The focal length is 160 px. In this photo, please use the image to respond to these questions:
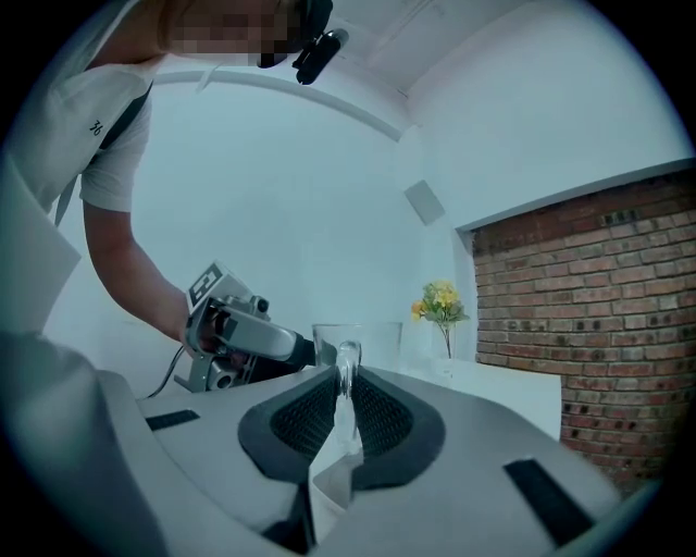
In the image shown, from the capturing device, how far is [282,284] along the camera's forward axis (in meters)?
0.49

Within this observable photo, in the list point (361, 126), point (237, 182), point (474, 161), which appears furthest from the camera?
point (361, 126)

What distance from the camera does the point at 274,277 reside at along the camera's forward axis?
0.48 metres

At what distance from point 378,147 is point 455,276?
83.7cm

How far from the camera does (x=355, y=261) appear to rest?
0.62 meters

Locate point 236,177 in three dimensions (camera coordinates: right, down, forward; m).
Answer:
(-0.379, -0.347, 0.444)

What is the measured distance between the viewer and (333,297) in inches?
22.22

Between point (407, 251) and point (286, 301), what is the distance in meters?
0.59

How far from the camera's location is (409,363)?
0.63 meters

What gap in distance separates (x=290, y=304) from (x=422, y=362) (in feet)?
1.92

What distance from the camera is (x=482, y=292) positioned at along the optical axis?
2.359 ft

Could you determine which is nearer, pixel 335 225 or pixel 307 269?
pixel 307 269

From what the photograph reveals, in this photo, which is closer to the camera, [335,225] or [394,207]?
[335,225]

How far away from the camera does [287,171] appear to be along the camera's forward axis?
0.54m

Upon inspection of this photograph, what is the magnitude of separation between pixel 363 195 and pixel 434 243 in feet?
1.44

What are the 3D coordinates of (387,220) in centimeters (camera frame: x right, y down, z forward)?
(18.8, -27.9, 73.5)

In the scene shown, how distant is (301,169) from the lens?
564 millimetres
